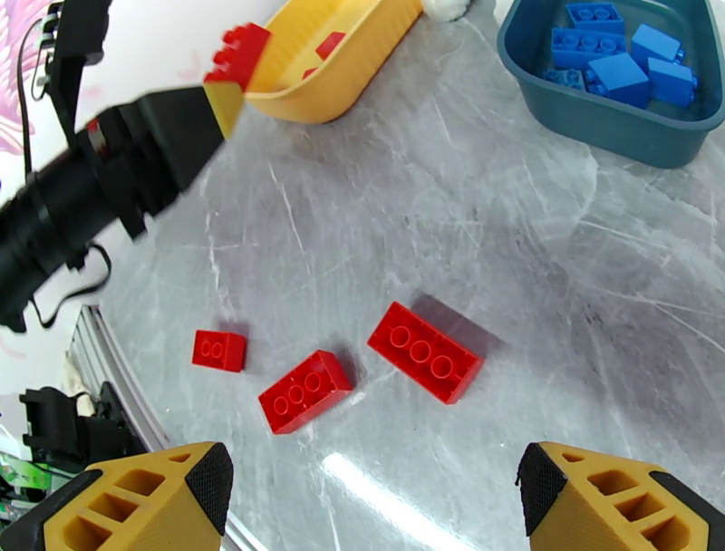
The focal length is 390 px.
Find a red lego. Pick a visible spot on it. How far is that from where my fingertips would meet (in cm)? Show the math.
Where the fingertips would meet: at (380, 468), depth ≈ 9.0 cm
Red lego: at (436, 362), depth ≈ 21.1 cm
Ahead = object depth - fingertip depth = 21.1 - 9.0 = 12.1 cm
Right of the fingertips ≈ 3.4 cm
Down from the fingertips ≈ -0.1 cm
Total distance = √(ahead² + right² + down²) = √(12.1² + 3.4² + (-0.1)²) = 12.6 cm
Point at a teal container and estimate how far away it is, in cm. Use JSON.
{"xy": [662, 134], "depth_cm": 15.0}
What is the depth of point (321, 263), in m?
0.30
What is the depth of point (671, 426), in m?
0.15
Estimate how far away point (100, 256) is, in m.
0.52
